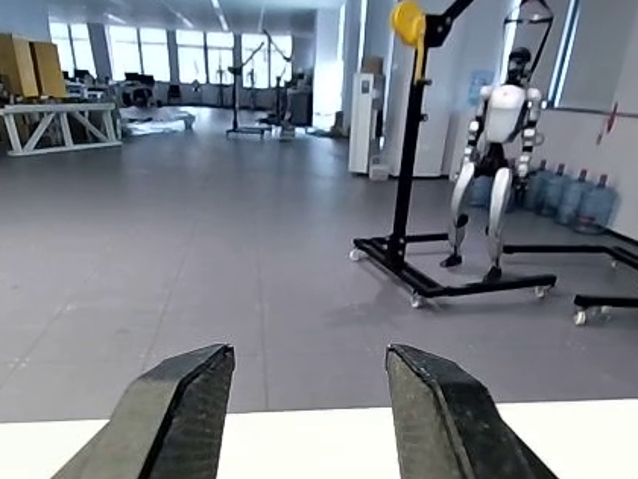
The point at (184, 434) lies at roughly 3 inches from the camera.
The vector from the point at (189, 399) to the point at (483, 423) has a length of 2 inches.
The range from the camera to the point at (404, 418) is 3 inches.
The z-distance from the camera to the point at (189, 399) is 3 inches.
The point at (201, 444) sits 3 inches from the camera.
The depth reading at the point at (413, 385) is 3 inches.
